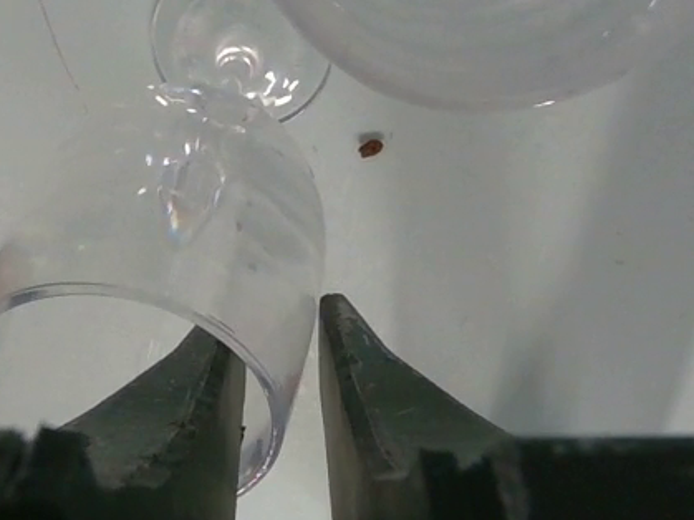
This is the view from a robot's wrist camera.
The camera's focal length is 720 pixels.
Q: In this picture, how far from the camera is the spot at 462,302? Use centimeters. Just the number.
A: 33.9
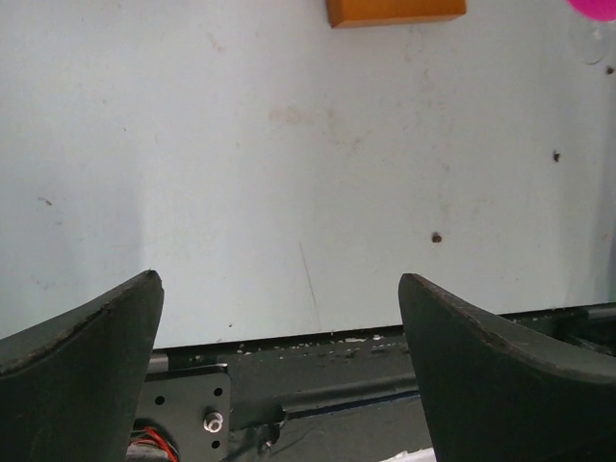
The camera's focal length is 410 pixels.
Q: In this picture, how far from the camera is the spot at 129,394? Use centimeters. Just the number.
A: 11.6
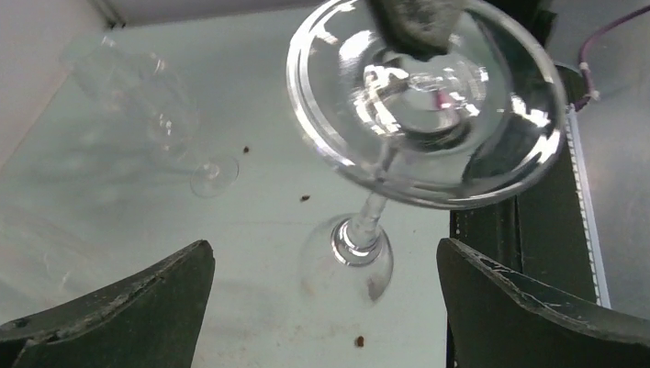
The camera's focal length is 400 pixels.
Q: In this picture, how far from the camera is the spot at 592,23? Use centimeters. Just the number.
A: 52.9
